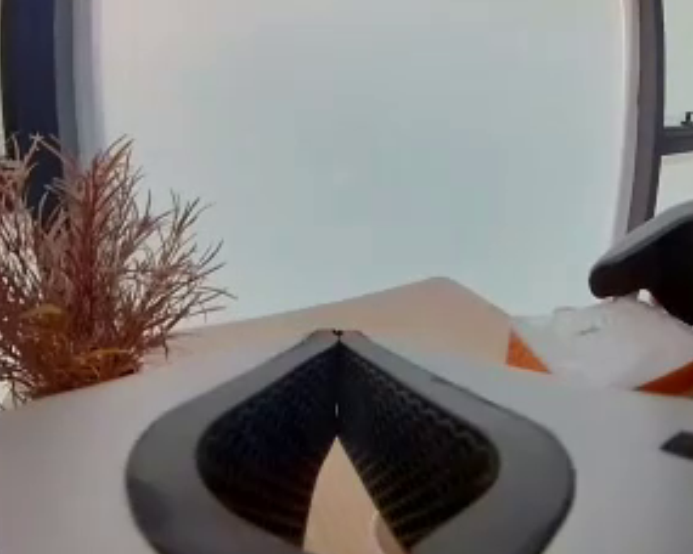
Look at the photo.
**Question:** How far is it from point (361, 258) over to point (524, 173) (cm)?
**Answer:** 52.8 cm or so.

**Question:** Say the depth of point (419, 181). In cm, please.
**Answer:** Point (419, 181) sits about 85.9 cm away.

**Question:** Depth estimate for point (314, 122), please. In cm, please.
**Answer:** Depth: 71.7 cm.

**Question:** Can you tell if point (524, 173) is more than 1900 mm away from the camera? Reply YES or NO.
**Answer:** NO

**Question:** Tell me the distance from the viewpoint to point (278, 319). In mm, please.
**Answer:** Point (278, 319) sits about 532 mm away.

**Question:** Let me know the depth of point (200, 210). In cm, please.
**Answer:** Its depth is about 72.7 cm.

